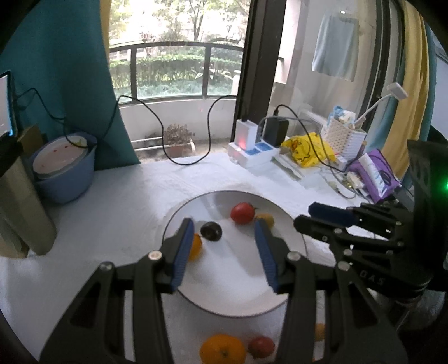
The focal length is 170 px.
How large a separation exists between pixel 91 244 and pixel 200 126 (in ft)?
5.81

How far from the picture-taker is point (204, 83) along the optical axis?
1674 mm

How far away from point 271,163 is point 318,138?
5.95 inches

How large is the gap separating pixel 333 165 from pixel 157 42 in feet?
5.77

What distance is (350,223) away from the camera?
0.14 m

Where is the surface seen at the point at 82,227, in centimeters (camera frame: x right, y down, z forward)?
(-21.6, 7.2, 19.0)

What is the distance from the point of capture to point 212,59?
1.51 metres

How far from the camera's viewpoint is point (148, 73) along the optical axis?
4.433ft

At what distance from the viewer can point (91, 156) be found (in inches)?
8.68

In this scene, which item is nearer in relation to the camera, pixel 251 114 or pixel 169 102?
pixel 251 114

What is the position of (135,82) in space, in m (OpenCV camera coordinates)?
(-0.857, -0.976, 1.333)

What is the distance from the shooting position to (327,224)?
0.420 ft

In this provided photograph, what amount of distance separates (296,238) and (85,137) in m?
0.39

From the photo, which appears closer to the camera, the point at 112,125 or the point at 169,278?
the point at 169,278

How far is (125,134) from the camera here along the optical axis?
10.82 inches

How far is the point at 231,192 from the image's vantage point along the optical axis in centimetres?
25.4

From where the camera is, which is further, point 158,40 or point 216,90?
point 216,90
